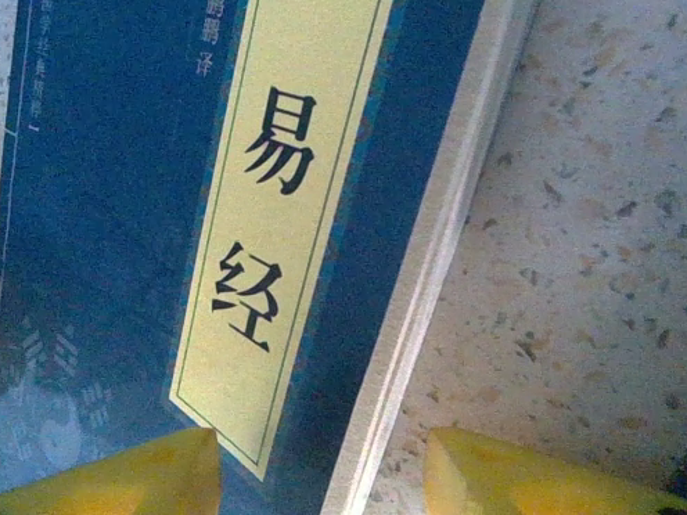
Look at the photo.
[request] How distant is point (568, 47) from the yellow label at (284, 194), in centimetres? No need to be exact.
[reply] 5 centimetres
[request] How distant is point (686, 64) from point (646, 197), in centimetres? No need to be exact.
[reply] 2 centimetres
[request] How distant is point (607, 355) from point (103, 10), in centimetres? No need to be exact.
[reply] 12 centimetres
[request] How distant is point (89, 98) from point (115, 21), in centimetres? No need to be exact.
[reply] 2 centimetres
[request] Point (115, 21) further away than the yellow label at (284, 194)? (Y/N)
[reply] Y
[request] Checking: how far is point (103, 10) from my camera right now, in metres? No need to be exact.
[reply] 0.12 metres
